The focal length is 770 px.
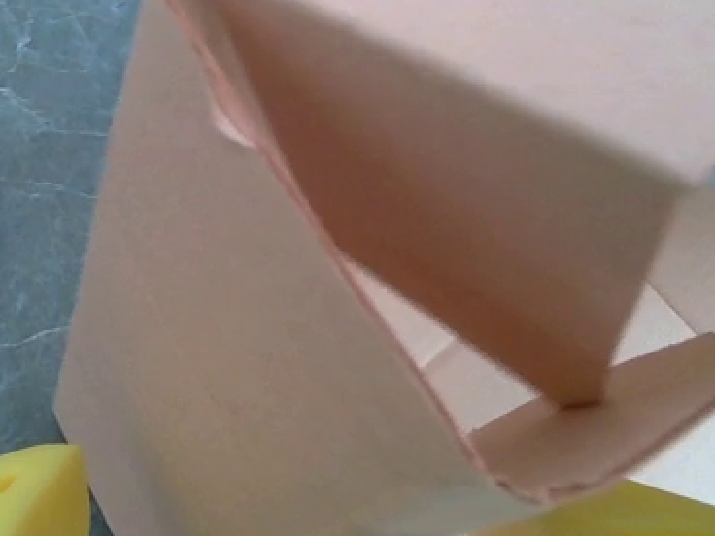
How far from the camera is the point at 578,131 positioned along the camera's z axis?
4.7cm

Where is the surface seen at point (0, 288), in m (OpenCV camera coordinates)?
(-0.065, 0.004, 0.134)

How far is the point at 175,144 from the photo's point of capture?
0.060m

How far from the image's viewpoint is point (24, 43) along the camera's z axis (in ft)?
0.498

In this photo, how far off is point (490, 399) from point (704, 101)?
0.446ft

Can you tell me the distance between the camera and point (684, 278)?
23.1cm

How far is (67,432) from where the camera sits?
12.2 centimetres

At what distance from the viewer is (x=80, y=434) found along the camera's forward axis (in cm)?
11.5

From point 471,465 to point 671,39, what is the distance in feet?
0.102

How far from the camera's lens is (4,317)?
0.133 metres

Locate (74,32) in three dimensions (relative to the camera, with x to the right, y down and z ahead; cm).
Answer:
(-6.2, -5.2, 15.9)

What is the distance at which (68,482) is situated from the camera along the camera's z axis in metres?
0.086

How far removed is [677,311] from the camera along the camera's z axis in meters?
0.226

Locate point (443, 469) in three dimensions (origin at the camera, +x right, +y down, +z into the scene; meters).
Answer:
(0.005, 0.013, 0.052)

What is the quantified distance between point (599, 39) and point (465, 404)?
131mm

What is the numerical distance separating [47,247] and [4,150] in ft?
0.071
